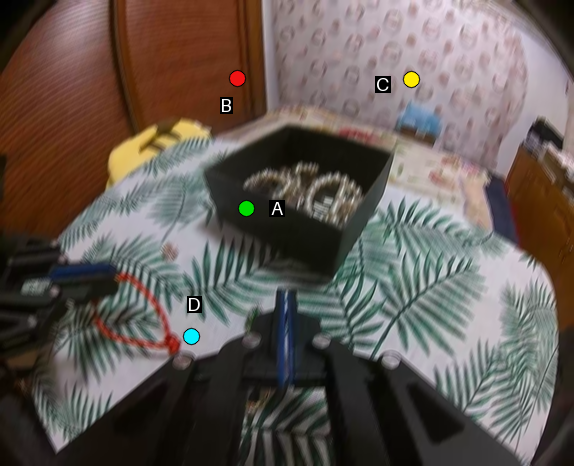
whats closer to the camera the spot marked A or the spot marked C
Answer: the spot marked A
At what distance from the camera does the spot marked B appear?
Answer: 0.963 meters
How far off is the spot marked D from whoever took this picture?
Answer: 0.138 meters
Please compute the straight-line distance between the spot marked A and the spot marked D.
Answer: 0.104 meters
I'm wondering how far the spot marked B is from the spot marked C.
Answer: 1.392 meters
